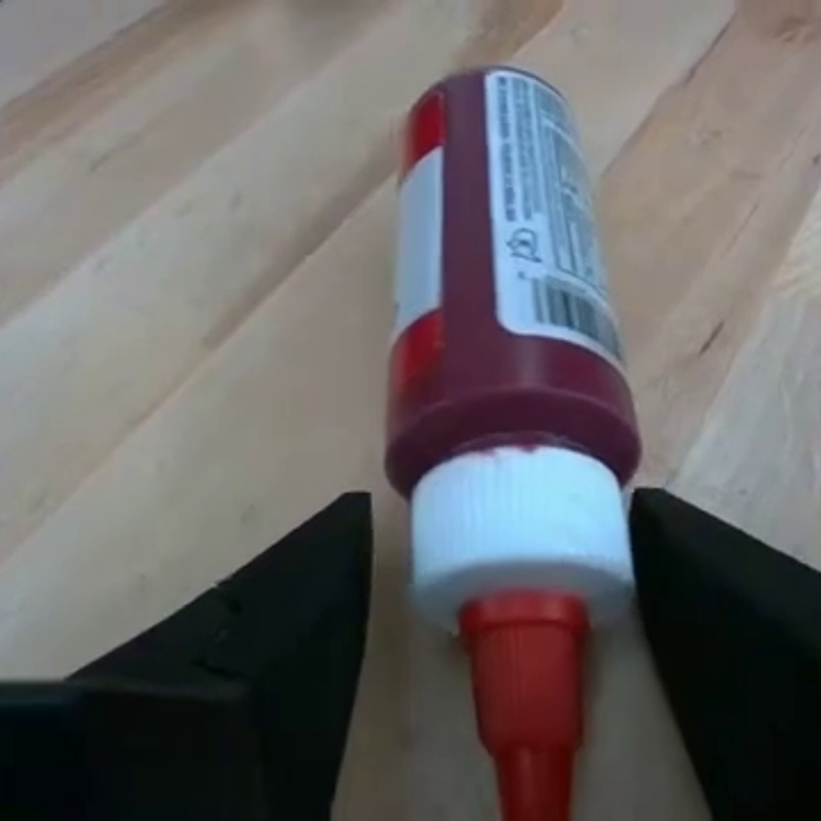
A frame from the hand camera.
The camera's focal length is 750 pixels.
<question>State the up/down offset of the white cap from the gripper's pointing line in the tool frame. [inches]</question>
<answer>0.6 inches up</answer>
<question>I need to point straight at the red food-colouring bottle. How much left/right, how much up/down?
Options: 0.1 inches to the left, 1.0 inches up | 0.1 inches to the left, 1.0 inches down</question>
<answer>0.1 inches to the left, 1.0 inches up</answer>
<question>Could you work out how far sideways the hand has to go to line up with the white cap? [inches]</question>
<answer>0.1 inches to the left</answer>
